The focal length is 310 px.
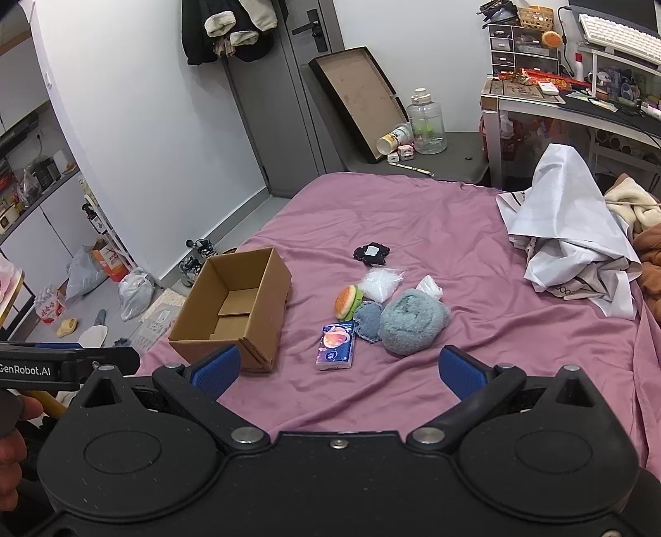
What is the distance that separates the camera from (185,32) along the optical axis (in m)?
1.001

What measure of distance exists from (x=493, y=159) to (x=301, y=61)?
991mm

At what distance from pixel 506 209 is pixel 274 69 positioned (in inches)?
52.06

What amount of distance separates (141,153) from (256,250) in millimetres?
1168

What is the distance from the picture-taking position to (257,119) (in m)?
1.582

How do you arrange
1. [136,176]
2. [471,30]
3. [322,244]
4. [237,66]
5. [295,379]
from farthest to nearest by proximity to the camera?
1. [237,66]
2. [136,176]
3. [471,30]
4. [322,244]
5. [295,379]

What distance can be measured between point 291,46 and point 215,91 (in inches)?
21.17

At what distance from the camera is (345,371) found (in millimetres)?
430

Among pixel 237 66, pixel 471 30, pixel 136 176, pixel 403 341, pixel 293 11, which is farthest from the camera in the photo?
pixel 237 66

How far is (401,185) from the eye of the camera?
0.763 m

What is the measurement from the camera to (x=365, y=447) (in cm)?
5.4

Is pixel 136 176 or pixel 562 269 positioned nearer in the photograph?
pixel 562 269

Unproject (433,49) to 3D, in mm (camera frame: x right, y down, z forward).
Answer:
(354, -828, 887)

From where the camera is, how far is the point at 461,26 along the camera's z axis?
0.762 m

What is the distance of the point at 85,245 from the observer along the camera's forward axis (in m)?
1.789

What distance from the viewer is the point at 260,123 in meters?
1.597

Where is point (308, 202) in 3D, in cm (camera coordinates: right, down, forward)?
(-8.1, -18.8, 81.3)

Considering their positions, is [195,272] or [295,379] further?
[195,272]

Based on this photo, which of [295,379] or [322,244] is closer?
[295,379]

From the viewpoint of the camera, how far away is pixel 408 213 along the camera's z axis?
675 mm

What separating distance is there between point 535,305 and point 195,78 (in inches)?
68.88

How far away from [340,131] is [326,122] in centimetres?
6.0

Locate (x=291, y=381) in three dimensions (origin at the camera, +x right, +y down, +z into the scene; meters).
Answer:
(-0.072, 0.166, 0.446)
